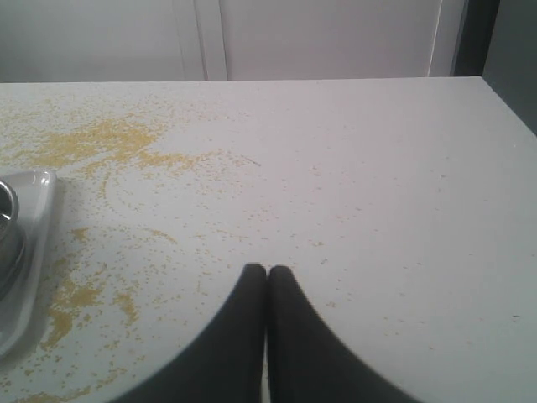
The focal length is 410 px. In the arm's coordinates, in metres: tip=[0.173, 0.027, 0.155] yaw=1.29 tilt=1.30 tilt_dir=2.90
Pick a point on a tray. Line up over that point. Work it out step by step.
Tray: at (33, 218)
Going straight down, the gripper lands: below the image
Offset right in the image ~ -0.254 m
Offset up in the image ~ 0.245 m
Image right, in the arm's axes = (cos(yaw), sin(yaw)) = (cos(1.29), sin(1.29)) = (0.277, 0.961)
Image up, in the arm's axes = (-sin(yaw), cos(yaw)) = (-0.961, 0.277)
Move = offset right * image right + offset up * image up = -0.254 * (0.277, 0.961) + 0.245 * (-0.961, 0.277) = (-0.306, -0.176) m
Goal = tip + move = (0.173, 0.027) + (-0.306, -0.176) = (-0.133, -0.149) m
Length of the move = sqrt((-0.306)**2 + (-0.176)**2) = 0.353 m
Lined up before the move (within 0.02 m)? 0.353 >= 0.02, so no
